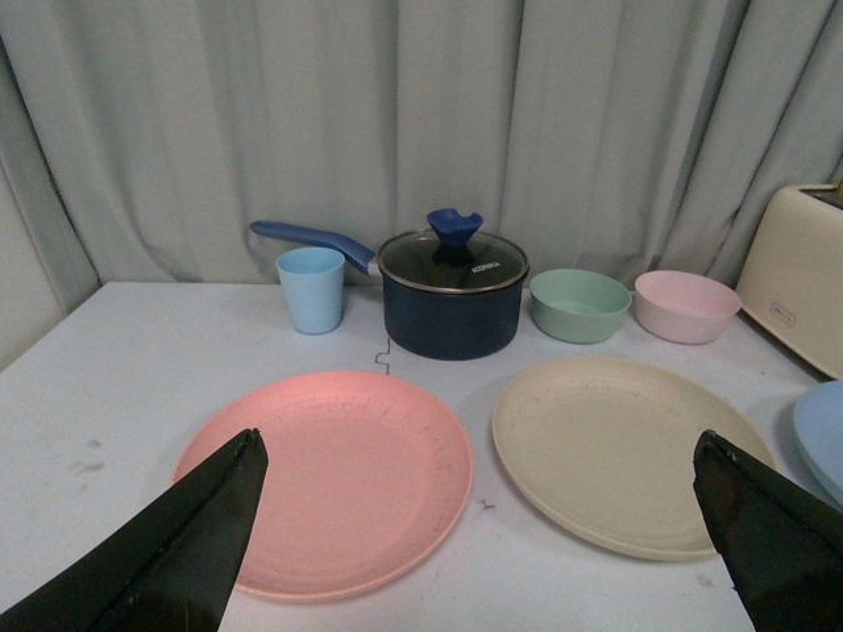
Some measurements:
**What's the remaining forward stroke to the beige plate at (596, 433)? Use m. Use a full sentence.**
Projected onto the approach axis, the distance from the fingertips to the beige plate at (596, 433) comes to 0.279 metres.

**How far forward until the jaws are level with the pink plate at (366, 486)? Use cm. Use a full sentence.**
The approach-axis offset between the TCP and the pink plate at (366, 486) is 21.7 centimetres.

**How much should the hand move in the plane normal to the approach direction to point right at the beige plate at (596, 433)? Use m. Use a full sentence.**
The alignment correction needed for the beige plate at (596, 433) in the gripper frame is 0.148 metres to the right and 0.250 metres down.

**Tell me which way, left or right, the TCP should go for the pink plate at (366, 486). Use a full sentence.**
The lateral correction needed for the pink plate at (366, 486) is to the left.

